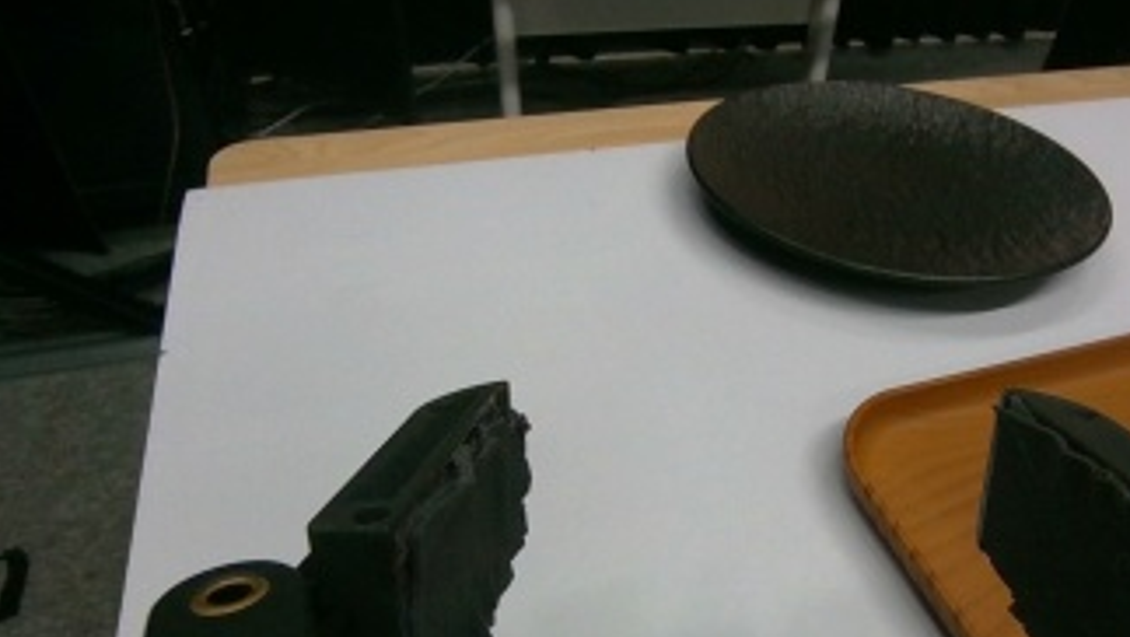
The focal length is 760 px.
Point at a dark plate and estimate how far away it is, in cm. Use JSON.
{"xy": [879, 176], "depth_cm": 39.8}
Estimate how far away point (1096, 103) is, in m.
0.525
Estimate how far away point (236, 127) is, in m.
1.518
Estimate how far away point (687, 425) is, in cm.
26.9
